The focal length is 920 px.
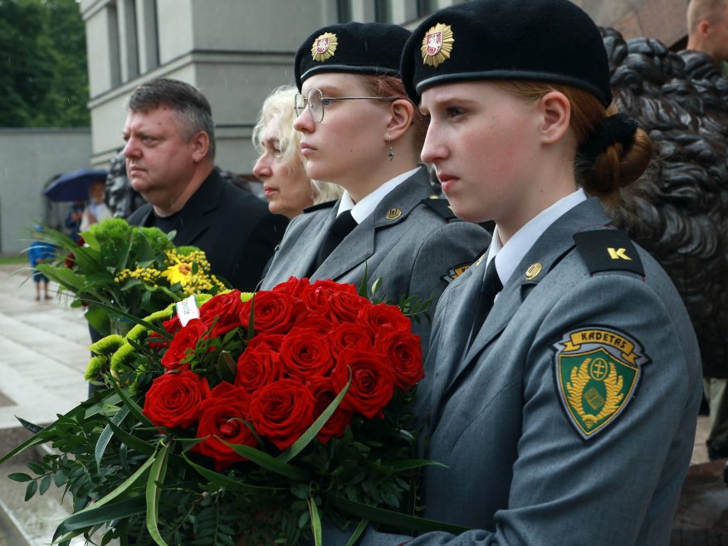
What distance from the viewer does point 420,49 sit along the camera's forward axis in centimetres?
171

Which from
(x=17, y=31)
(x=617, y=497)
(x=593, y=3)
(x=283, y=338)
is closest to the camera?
(x=617, y=497)

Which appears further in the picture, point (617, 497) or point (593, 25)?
point (593, 25)

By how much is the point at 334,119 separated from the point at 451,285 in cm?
76

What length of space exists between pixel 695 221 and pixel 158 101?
229 cm

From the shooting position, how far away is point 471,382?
1579mm

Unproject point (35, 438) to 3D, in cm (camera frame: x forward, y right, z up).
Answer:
(164, -58, -29)

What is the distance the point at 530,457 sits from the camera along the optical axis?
139 cm

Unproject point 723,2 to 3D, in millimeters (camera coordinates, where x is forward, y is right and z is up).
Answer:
(4143, 1616, 1215)

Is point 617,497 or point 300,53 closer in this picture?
point 617,497

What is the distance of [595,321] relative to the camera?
1397mm

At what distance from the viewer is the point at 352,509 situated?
147 cm

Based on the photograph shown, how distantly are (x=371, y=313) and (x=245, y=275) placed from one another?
7.18ft

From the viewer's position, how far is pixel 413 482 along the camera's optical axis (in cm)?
159

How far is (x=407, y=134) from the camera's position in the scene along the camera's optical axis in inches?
101

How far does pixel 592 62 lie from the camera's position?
159 centimetres

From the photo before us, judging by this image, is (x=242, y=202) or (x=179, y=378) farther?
(x=242, y=202)

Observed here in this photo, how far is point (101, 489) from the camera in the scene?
155 cm

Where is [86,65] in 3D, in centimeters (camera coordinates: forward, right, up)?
(5123, -1543, 1157)

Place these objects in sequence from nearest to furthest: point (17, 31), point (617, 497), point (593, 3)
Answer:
point (617, 497)
point (593, 3)
point (17, 31)

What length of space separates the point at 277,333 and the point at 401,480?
337mm

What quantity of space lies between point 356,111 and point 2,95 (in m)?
42.3

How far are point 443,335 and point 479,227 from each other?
2.20ft
